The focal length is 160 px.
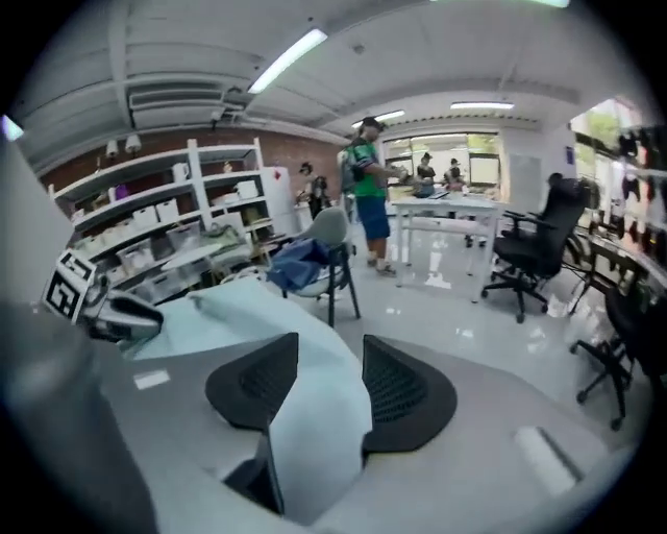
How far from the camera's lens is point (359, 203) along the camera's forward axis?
59.31 inches

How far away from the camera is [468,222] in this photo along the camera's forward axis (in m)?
1.167

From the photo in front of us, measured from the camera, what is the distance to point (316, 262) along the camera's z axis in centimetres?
92.9

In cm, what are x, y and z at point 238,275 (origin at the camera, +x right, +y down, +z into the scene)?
(-119.0, 16.1, 183.3)

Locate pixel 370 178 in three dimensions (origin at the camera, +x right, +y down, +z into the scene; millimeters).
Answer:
(358, -781, 1338)

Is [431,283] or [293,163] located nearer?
[431,283]

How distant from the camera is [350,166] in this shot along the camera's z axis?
1313 mm

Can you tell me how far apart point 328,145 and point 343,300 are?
4704mm

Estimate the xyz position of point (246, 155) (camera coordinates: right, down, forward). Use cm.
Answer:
(-152.2, -191.7, 229.7)

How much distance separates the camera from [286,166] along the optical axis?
10.507 ft

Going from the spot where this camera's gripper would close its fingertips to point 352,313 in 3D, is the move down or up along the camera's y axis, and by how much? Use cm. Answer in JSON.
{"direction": "down", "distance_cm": 35.2}

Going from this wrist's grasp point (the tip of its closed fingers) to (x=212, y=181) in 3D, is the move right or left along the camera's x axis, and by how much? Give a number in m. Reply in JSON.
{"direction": "left", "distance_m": 1.712}

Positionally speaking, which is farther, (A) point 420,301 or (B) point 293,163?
(B) point 293,163

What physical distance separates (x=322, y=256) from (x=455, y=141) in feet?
17.132

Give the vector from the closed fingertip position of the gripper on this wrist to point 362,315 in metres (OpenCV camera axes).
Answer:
(0.247, 0.361, 1.095)

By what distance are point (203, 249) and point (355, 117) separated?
4.249 m

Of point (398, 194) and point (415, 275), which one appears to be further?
point (398, 194)

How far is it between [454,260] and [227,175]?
3.320m

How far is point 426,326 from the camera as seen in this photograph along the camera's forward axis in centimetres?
98.1

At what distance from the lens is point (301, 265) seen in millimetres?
823

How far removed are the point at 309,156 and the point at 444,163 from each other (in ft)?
12.537

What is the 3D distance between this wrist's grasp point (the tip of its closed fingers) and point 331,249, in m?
0.642

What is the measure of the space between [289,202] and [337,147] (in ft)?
10.222

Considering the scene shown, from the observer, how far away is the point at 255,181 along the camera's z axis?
2349 millimetres

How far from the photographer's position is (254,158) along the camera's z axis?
2168 mm

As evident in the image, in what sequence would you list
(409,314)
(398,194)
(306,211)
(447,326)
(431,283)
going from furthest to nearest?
(398,194), (306,211), (431,283), (409,314), (447,326)

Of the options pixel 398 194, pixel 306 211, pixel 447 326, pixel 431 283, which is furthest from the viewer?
pixel 398 194
